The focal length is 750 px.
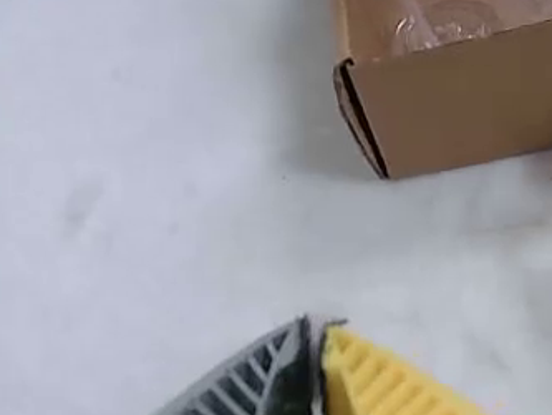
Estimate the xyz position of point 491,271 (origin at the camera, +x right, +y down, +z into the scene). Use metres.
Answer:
(0.070, 0.021, 0.238)

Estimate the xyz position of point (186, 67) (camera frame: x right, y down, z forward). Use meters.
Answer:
(-0.041, -0.064, 0.350)

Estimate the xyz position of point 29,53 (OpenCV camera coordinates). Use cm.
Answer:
(-12.4, -7.8, 39.5)

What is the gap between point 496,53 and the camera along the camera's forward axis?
0.229 m

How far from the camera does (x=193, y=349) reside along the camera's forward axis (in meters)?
0.265

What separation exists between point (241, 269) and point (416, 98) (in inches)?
3.54

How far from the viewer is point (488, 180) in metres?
0.259

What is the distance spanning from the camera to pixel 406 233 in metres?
0.260

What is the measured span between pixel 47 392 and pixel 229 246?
0.262 ft

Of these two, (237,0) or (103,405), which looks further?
(237,0)

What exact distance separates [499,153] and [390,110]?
4.5 centimetres

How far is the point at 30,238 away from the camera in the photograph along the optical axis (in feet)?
1.043

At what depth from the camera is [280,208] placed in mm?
286

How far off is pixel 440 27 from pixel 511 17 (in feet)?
0.096

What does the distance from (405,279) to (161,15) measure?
0.661 feet

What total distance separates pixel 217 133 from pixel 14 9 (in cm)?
17.3

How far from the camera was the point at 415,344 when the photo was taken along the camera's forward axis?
23.3 centimetres

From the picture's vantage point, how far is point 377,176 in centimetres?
28.0

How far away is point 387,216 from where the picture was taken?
267mm
